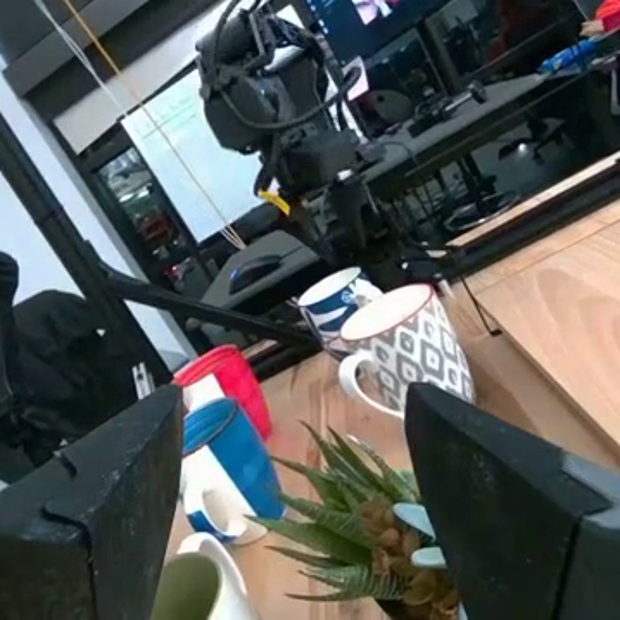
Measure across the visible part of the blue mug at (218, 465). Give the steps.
True size ≈ 12.3 cm
Edge pixels: (195, 409), (251, 541)
Size in pixels = sqrt((251 - 195)^2 + (541 - 409)^2) = 143 px
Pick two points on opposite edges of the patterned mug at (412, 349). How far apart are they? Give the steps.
True size ≈ 9.1 cm
Edge pixels: (341, 365), (454, 340)
Size in pixels = sqrt((454 - 341)^2 + (365 - 340)^2) = 116 px
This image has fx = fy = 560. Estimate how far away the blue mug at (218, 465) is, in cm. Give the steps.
Distance = focal length * true size / size in pixels = 560 * 12.3 / 143 = 48.2 cm
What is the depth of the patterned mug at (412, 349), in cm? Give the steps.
Distance = focal length * true size / size in pixels = 560 * 9.1 / 116 = 43.9 cm
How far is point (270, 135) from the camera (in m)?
0.56
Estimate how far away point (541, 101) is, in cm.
97.4
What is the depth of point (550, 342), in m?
0.40
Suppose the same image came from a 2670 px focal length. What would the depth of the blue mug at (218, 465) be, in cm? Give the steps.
Distance = focal length * true size / size in pixels = 2670 * 12.3 / 143 = 229.7 cm
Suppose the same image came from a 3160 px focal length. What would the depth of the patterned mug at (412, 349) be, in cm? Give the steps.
Distance = focal length * true size / size in pixels = 3160 * 9.1 / 116 = 247.9 cm
